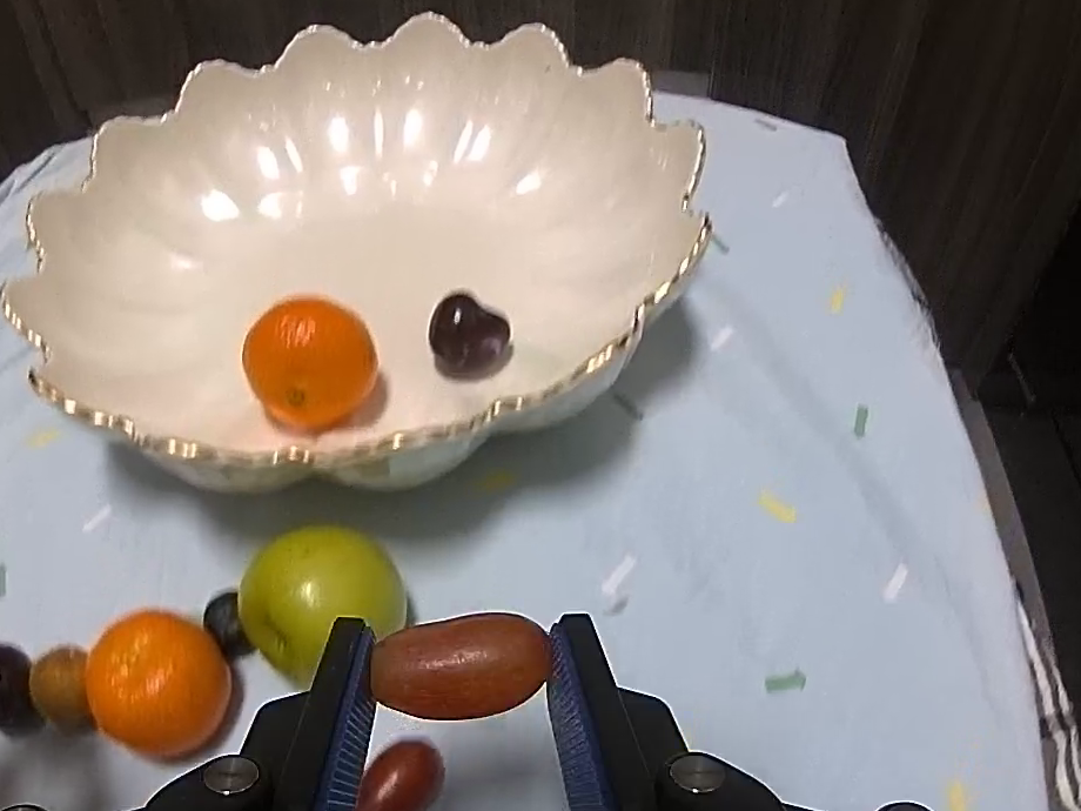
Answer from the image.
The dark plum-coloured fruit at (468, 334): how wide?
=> 30 mm
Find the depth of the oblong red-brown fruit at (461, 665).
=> 113 mm
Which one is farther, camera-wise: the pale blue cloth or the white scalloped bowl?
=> the white scalloped bowl
